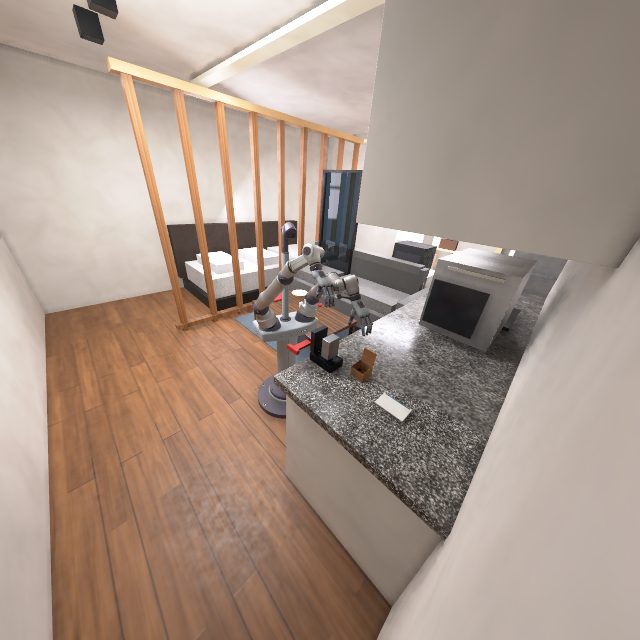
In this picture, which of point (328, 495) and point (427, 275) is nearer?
point (328, 495)

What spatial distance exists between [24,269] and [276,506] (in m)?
4.134

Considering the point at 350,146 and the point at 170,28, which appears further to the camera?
the point at 350,146

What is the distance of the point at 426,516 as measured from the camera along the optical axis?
73.1 cm

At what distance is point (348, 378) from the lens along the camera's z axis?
48.27 inches

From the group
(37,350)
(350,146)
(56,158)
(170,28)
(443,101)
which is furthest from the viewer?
(350,146)

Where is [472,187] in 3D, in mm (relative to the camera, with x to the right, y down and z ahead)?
(367, -319, 571)

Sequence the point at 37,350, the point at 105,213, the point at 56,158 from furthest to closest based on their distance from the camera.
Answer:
1. the point at 105,213
2. the point at 56,158
3. the point at 37,350

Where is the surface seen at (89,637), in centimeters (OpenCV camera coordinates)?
(-98.7, 135.9, 101.6)

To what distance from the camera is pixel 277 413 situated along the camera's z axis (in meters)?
2.028

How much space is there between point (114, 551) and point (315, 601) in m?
1.077

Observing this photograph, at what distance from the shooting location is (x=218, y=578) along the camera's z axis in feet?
3.914

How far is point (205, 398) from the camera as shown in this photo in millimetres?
2172

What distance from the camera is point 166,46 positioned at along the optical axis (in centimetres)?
215.0

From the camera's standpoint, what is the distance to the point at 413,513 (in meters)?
0.843

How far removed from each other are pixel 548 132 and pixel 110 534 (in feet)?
7.822

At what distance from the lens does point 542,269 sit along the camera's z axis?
2465 mm

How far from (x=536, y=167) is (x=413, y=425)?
917mm

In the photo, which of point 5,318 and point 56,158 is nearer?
point 5,318

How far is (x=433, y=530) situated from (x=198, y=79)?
13.663 ft

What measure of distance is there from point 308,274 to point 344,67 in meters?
2.254

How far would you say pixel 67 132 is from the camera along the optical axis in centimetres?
279.4

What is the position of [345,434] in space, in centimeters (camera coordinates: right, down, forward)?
(10.1, 45.4, 94.2)
